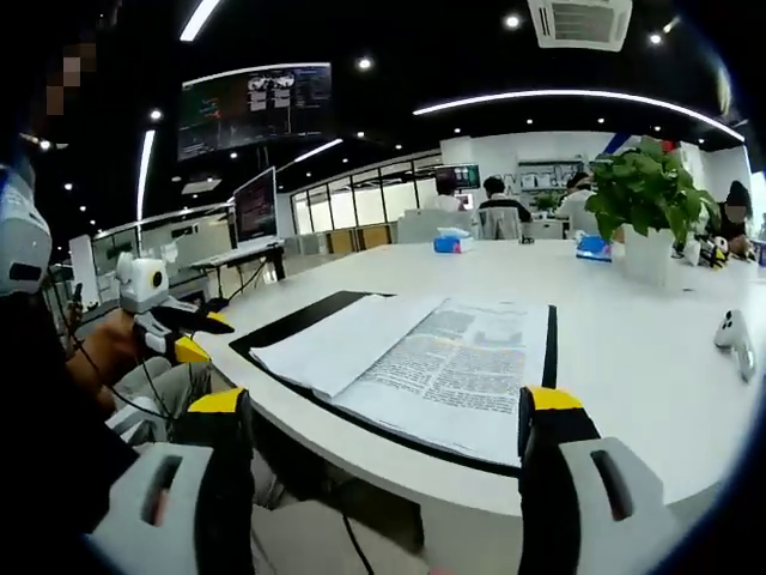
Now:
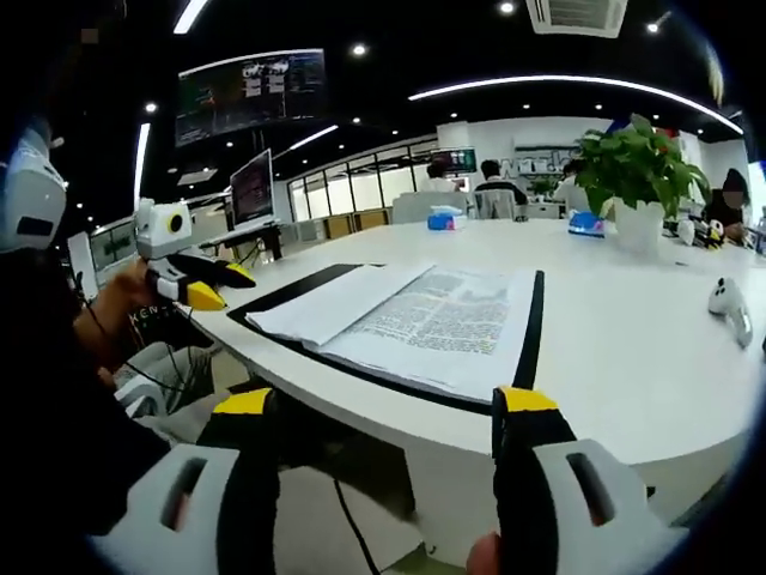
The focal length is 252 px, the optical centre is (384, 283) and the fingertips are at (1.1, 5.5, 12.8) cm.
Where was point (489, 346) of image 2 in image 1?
[507, 403]
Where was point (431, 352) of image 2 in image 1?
[449, 409]
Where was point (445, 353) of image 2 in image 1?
[464, 411]
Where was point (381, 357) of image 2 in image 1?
[397, 414]
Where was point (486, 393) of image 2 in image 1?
[507, 456]
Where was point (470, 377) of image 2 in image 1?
[492, 440]
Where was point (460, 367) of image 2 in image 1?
[480, 428]
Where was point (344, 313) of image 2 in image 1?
[354, 356]
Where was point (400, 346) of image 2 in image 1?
[416, 401]
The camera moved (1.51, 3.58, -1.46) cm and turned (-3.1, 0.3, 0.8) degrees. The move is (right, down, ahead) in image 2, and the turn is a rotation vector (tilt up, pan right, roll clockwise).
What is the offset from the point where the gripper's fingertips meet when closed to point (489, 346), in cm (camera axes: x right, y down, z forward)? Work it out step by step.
Same point in image 1: (507, 403)
Lens distortion: too large to triangulate
Depth ≈ 20.0 cm
Right of the camera ≈ 9.1 cm
Down from the camera ≈ 5.4 cm
From the fingertips = (right, down, depth) - fingertips = (9.1, 5.4, 20.0) - (1.1, 5.5, 12.8) = (8.0, -0.1, 7.2) cm
Would the fingertips close on that exact spot? no
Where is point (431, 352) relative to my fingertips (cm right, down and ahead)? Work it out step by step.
Same point in image 1: (449, 409)
Lens distortion: too large to triangulate
Depth ≈ 20.9 cm
Right of the camera ≈ 4.1 cm
Down from the camera ≈ 6.0 cm
From the fingertips = (right, down, depth) - fingertips = (4.1, 6.0, 20.9) - (1.1, 5.5, 12.8) = (3.0, 0.5, 8.1) cm
Would the fingertips close on that exact spot? no
